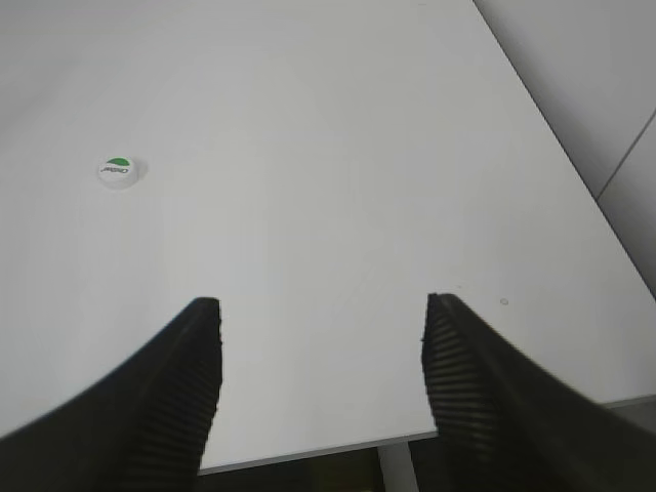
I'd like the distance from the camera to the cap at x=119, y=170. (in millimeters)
458

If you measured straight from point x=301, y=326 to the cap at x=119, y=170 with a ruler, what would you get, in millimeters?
228

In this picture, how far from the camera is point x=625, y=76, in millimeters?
437

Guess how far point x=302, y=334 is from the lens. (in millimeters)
367

